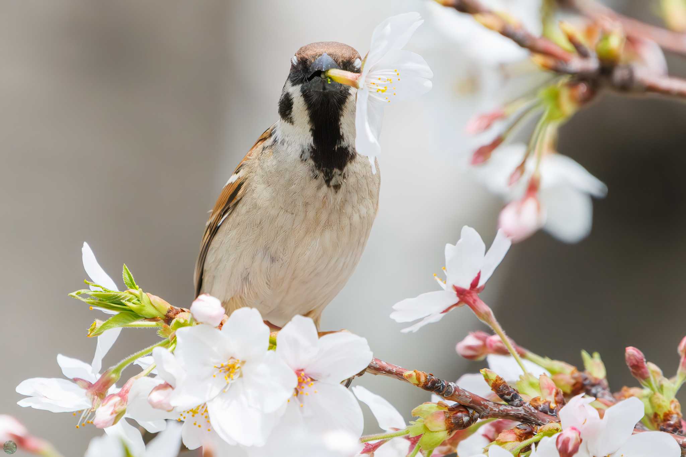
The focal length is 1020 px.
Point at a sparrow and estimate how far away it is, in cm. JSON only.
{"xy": [295, 200], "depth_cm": 35.2}
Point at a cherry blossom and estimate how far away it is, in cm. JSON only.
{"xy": [386, 79], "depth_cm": 25.0}
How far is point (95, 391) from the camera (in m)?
0.246
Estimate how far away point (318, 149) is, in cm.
35.2
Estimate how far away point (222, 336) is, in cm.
23.5
